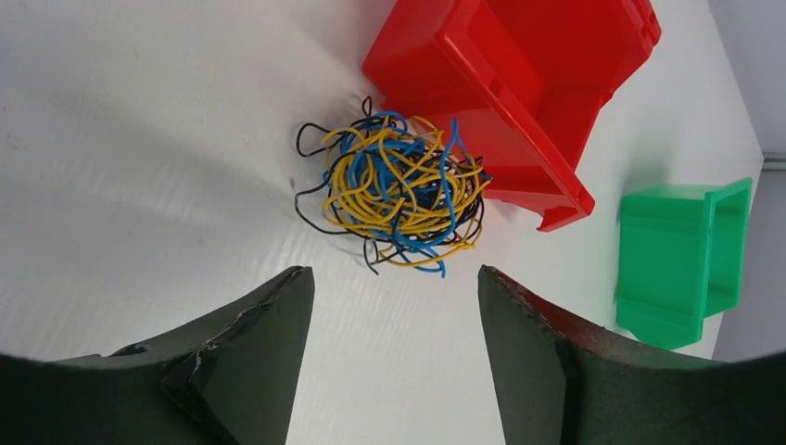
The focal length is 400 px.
Query: Is the green bin at (683, 222) to the right of the red bin at (514, 65) or to the left of it, in the image?
Result: right
Query: To land on the green bin at (683, 222), should the red bin at (514, 65) move up or down on screen?
Result: down
Query: Would the fingertips overshoot the green bin at (683, 222) if the gripper advanced 9 centimeters?
Result: no
